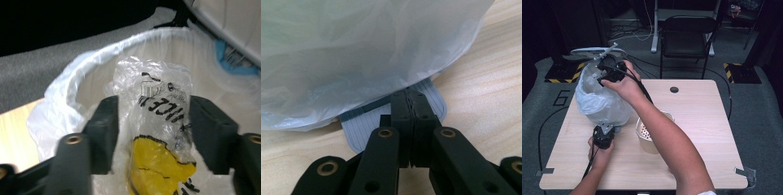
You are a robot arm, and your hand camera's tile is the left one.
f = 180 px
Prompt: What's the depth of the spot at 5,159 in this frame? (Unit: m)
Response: Estimated at 0.353 m.

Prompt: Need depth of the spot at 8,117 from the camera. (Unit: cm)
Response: 39.8 cm from the camera.

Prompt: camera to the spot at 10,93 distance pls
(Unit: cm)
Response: 111.9 cm, roughly.

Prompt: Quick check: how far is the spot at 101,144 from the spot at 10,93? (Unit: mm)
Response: Looks like 1271 mm.

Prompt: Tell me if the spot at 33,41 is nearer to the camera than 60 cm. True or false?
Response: false

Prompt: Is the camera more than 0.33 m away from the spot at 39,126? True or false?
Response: false

